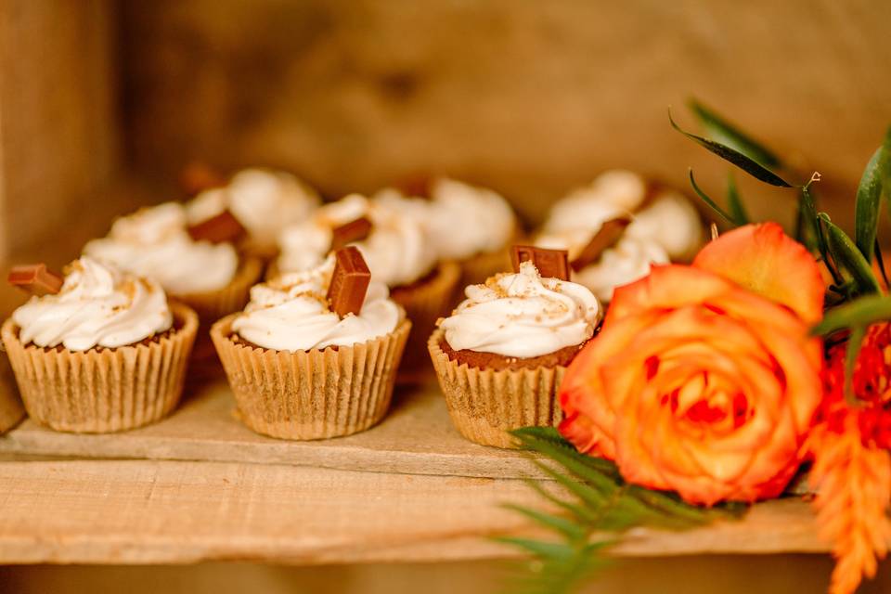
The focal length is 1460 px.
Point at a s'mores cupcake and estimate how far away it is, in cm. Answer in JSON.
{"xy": [513, 347], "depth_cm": 51.0}
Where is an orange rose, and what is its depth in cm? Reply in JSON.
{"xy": [704, 371], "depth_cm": 45.2}
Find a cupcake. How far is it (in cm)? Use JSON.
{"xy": [315, 350], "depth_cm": 52.6}
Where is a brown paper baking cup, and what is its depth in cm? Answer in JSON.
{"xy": [311, 384], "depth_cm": 53.1}
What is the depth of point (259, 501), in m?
0.491
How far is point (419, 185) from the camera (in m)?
0.688
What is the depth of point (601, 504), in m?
0.461
